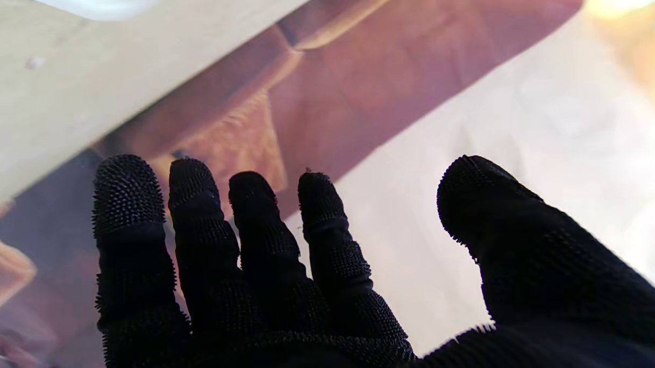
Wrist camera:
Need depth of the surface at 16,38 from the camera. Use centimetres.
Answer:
18.5 centimetres
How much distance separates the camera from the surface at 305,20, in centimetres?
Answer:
65.5 centimetres
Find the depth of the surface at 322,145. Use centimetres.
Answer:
72.2 centimetres
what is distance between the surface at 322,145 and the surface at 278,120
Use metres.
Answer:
0.123 metres
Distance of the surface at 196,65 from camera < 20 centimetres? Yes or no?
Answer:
no
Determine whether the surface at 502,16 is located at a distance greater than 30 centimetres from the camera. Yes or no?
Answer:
yes
